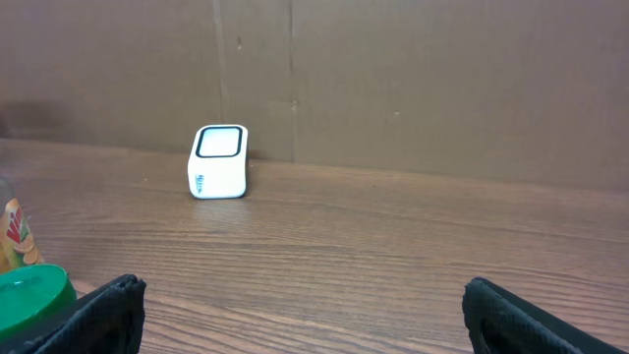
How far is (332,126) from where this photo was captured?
609 millimetres

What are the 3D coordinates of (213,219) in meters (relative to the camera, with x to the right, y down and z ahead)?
(-0.142, 0.064, 0.463)

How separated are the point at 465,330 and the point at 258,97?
50.2 cm

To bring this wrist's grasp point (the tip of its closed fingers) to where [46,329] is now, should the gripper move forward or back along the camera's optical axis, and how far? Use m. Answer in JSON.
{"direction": "back", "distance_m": 0.033}

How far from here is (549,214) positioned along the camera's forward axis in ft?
1.577

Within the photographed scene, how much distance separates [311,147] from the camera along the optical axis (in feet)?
2.086

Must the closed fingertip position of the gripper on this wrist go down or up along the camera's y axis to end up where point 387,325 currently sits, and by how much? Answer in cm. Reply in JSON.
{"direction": "down", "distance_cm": 10.7}

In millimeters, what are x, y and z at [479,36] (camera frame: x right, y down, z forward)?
(265, -219, 500)

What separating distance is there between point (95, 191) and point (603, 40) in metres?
0.837

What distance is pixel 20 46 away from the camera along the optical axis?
69.3 cm

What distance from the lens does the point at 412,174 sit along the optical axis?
0.606 metres

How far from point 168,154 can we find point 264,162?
22.1 centimetres

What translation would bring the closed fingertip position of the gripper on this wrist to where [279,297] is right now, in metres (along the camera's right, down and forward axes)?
(-0.033, 0.092, 0.237)

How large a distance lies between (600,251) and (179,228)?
1.817ft

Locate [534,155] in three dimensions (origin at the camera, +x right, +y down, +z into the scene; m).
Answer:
(0.390, -0.035, 0.555)

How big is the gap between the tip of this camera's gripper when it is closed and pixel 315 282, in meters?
0.270

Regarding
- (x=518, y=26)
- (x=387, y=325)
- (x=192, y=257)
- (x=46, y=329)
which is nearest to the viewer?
(x=46, y=329)

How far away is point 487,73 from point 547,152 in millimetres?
179

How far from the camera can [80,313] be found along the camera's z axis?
0.069 metres

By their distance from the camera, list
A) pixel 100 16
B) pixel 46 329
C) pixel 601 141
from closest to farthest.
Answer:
pixel 46 329
pixel 601 141
pixel 100 16

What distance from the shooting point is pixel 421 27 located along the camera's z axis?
1.676ft

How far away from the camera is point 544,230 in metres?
0.443

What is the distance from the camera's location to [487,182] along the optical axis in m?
0.581

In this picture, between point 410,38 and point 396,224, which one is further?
point 410,38

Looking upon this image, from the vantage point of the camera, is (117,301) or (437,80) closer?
(117,301)

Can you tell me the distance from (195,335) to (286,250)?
144mm
